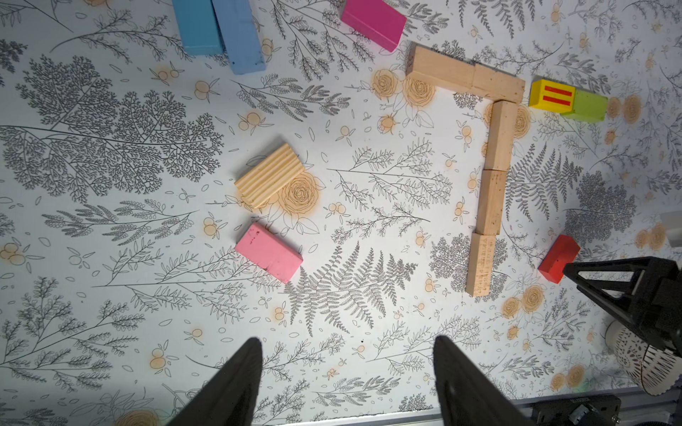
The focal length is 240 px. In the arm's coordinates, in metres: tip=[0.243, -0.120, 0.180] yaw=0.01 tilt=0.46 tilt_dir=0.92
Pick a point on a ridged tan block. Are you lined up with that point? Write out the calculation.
Ridged tan block: pixel (280, 167)
Going straight down, the gripper lands at: (298, 244)
Offset right in the image ≈ -0.016 m
Offset up in the image ≈ 0.074 m
Image right, in the arm's axes = (cos(yaw), sin(yaw)) = (cos(0.01), sin(0.01)) = (1.000, 0.010)
Image up, in the arm's axes = (-sin(yaw), cos(yaw)) = (-0.010, 1.000)
Move = offset right · image right + offset up · image up = -0.016 · (1.000, 0.010) + 0.074 · (-0.010, 1.000) = (-0.017, 0.074) m
Goal = tip + move = (0.243, -0.120) + (-0.017, 0.074) = (0.226, -0.046) m
Length of the move = √((-0.017)² + 0.074²) = 0.076 m
Lined up (within 0.02 m)? 0.076 ≥ 0.02, so no
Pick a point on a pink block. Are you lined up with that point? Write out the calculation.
Pink block: pixel (261, 247)
Going straight down, the gripper lands at: (298, 244)
Offset right in the image ≈ -0.036 m
Offset up in the image ≈ 0.003 m
Image right, in the arm's axes = (cos(yaw), sin(yaw)) = (cos(0.01), sin(0.01)) = (1.000, 0.010)
Image up, in the arm's axes = (-sin(yaw), cos(yaw)) = (-0.010, 1.000)
Move = offset right · image right + offset up · image up = -0.036 · (1.000, 0.010) + 0.003 · (-0.010, 1.000) = (-0.036, 0.003) m
Goal = tip + move = (0.243, -0.120) + (-0.036, 0.003) = (0.207, -0.117) m
Length of the move = √((-0.036)² + 0.003²) = 0.036 m
Lined up (within 0.02 m)? 0.036 ≥ 0.02, so no
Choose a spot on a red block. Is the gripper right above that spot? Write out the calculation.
Red block: pixel (564, 250)
Going straight down, the gripper lands at: (298, 244)
Offset right in the image ≈ 0.373 m
Offset up in the image ≈ -0.030 m
Image right, in the arm's axes = (cos(yaw), sin(yaw)) = (cos(0.01), sin(0.01)) = (1.000, 0.010)
Image up, in the arm's axes = (-sin(yaw), cos(yaw)) = (-0.010, 1.000)
Move = offset right · image right + offset up · image up = 0.373 · (1.000, 0.010) + (-0.030) · (-0.010, 1.000) = (0.373, -0.026) m
Goal = tip + move = (0.243, -0.120) + (0.373, -0.026) = (0.616, -0.146) m
Length of the move = √(0.373² + (-0.026)²) = 0.374 m
Lined up (within 0.02 m)? 0.374 ≥ 0.02, so no
